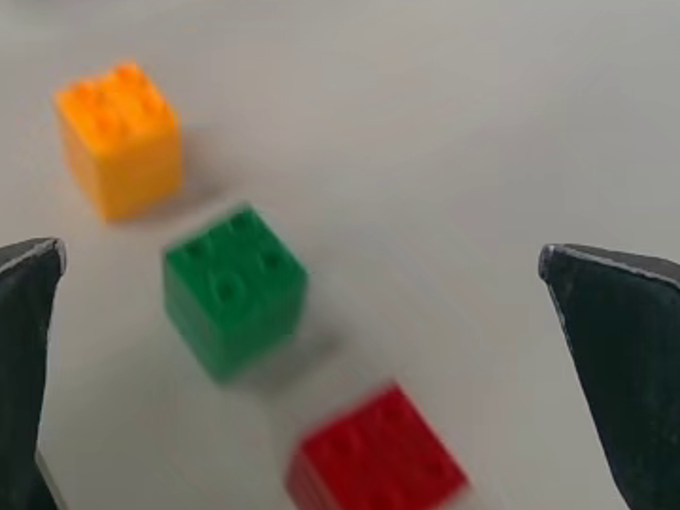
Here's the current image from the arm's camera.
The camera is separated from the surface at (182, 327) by 0.22 meters.
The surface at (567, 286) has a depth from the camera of 0.10 meters.
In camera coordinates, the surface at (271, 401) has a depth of 0.22 meters.
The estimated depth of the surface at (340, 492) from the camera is 0.18 meters.
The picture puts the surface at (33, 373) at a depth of 0.09 meters.
